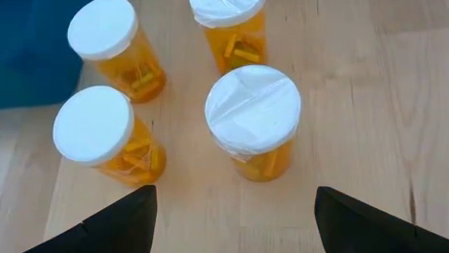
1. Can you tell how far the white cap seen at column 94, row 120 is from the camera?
16.5 centimeters
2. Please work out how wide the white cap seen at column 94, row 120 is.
4.5 centimeters
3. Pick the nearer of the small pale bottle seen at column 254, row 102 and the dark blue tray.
the small pale bottle
